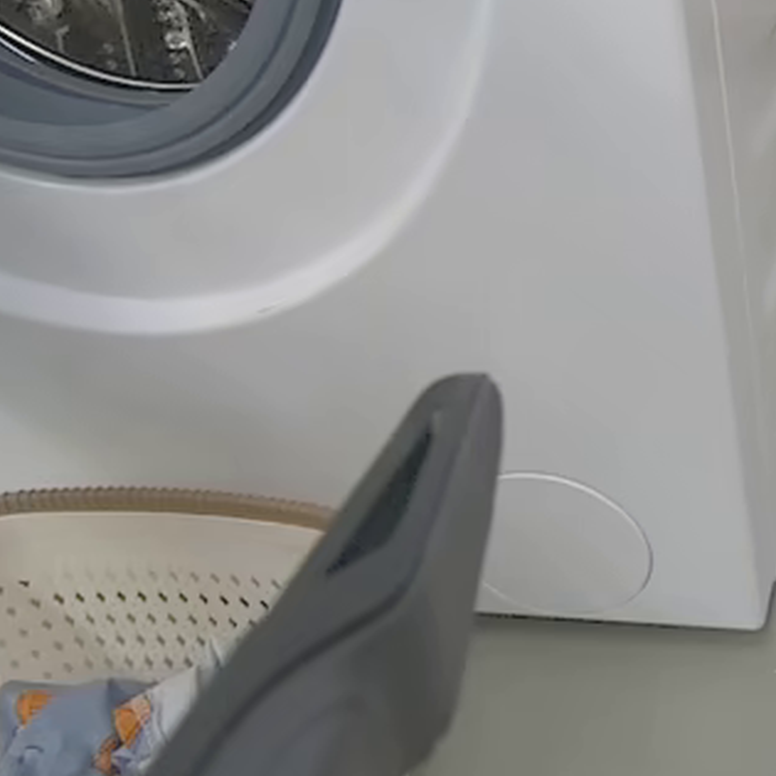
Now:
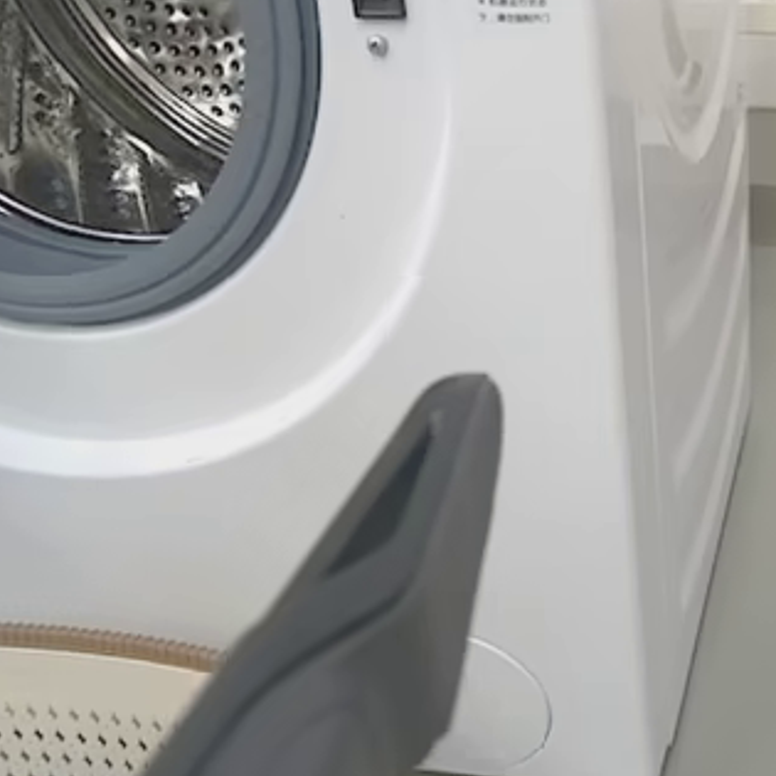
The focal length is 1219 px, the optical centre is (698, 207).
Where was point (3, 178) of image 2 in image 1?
[51, 39]
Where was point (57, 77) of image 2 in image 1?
out of view
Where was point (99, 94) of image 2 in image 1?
out of view
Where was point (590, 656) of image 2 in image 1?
[692, 488]
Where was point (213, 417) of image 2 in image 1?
[282, 263]
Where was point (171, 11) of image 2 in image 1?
out of view
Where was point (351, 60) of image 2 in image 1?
out of view
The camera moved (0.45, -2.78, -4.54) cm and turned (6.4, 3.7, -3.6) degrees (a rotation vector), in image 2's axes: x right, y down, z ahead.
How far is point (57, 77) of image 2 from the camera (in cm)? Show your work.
Match in image 1: out of view, so can't triangulate
Depth ≈ 70.9 cm
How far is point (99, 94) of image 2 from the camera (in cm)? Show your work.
Match in image 1: out of view, so can't triangulate
Depth ≈ 71.2 cm
